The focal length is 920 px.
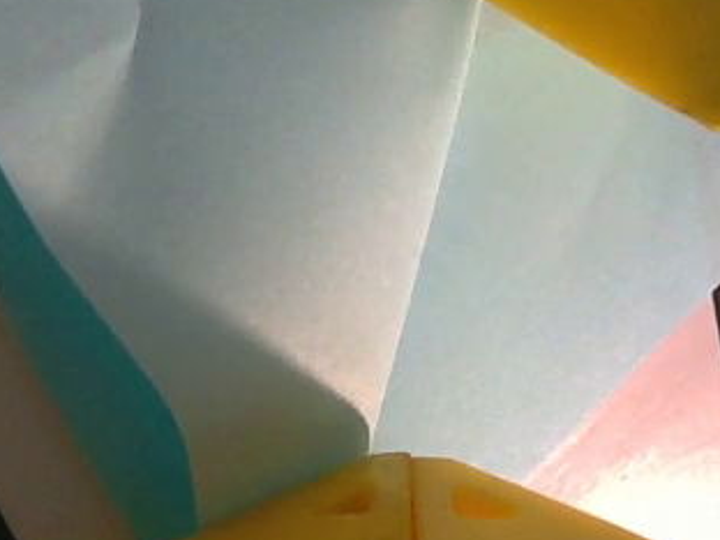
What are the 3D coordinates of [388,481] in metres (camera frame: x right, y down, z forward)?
(0.003, 0.019, 0.086)

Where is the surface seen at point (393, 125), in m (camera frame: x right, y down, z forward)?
(0.003, -0.015, 0.093)

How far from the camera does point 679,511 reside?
14.1 cm

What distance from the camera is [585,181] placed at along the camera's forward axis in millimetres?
114

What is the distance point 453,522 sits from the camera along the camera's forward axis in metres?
0.079

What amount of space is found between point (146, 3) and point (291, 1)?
15mm

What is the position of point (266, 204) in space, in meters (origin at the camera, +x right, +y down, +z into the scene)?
(-0.009, -0.006, 0.086)

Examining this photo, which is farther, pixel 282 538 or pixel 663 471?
pixel 663 471

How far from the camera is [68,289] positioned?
0.077 metres

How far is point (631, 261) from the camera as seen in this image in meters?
0.123

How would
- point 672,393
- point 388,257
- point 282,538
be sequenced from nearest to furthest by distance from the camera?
point 282,538, point 388,257, point 672,393

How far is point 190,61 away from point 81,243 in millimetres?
18

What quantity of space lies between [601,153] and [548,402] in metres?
0.032

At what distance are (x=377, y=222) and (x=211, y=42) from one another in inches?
1.03

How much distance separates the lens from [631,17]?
0.074 m

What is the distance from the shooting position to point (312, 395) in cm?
9.4

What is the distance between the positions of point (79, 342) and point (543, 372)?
6.0 cm

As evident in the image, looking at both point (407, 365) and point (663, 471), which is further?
point (663, 471)

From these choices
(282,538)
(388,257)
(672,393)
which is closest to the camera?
(282,538)

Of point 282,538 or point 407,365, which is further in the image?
point 407,365

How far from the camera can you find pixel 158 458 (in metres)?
0.085

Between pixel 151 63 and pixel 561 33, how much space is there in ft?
0.120

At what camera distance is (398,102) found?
93mm
